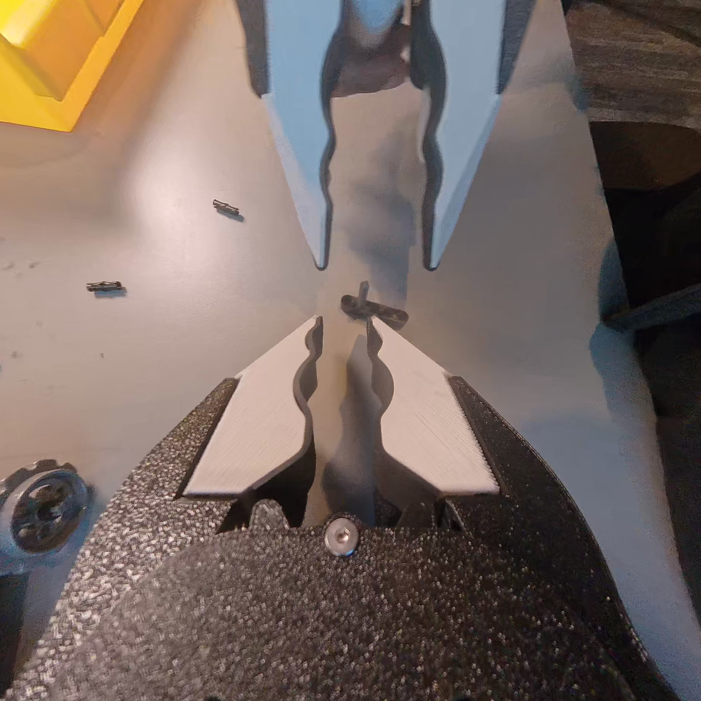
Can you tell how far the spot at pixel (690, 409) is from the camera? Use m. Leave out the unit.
0.145

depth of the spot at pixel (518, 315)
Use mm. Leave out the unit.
179

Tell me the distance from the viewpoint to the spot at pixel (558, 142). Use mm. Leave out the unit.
224

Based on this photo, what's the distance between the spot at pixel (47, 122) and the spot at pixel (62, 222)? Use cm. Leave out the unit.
7.4

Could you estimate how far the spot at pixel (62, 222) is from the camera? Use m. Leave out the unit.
0.179

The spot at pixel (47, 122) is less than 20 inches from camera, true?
yes

